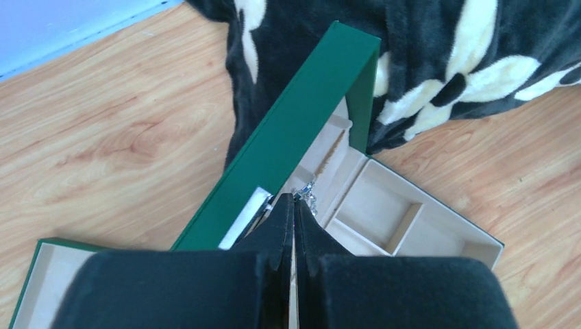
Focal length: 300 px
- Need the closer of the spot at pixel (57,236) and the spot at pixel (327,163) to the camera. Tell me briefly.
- That's the spot at pixel (327,163).
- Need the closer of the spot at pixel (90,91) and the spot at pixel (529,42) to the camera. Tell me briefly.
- That's the spot at pixel (529,42).
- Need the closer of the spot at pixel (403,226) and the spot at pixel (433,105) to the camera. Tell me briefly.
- That's the spot at pixel (433,105).
